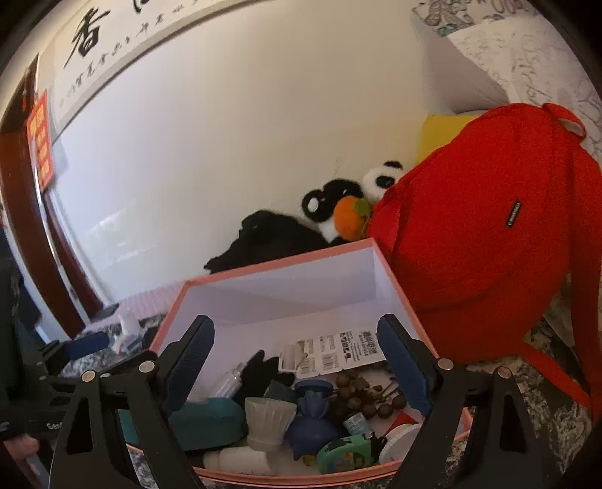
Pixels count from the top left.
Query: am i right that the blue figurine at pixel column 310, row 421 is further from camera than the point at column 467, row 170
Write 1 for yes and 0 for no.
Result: 0
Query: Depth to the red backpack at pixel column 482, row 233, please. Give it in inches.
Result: I'd estimate 8.8 inches.
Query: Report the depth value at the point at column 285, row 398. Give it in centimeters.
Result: Looks like 26.5 centimeters.
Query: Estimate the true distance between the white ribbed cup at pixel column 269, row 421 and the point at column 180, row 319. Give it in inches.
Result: I get 8.6 inches.
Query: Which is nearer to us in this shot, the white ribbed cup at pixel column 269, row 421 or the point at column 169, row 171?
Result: The white ribbed cup at pixel column 269, row 421 is closer to the camera.
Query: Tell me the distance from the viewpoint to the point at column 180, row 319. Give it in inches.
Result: Close to 13.3 inches.
